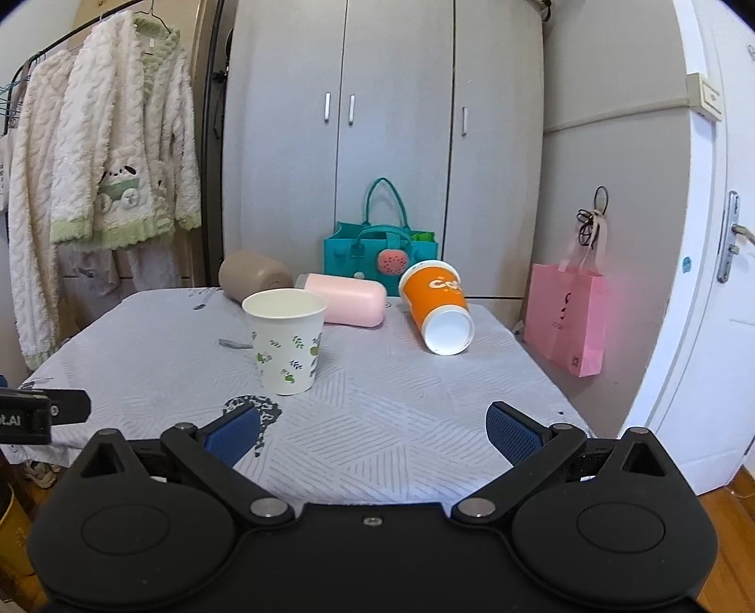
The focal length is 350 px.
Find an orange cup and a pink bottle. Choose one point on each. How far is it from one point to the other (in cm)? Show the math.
Orange cup: pixel (439, 304), depth ≈ 39.4 cm
Pink bottle: pixel (352, 305), depth ≈ 43.5 cm
Offset across the image ≈ 10.1 cm
Depth offset = 43.5 − 39.4 = 4.1 cm
Total distance = √(offset across the image² + depth offset²) = √(10.1² + 4.1²) = 10.9 cm
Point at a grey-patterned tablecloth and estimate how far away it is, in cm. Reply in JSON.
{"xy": [401, 415], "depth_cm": 29.2}
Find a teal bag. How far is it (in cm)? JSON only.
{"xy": [380, 252], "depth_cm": 86.9}
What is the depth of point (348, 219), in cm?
103.3
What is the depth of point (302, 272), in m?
1.078
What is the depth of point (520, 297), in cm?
123.2
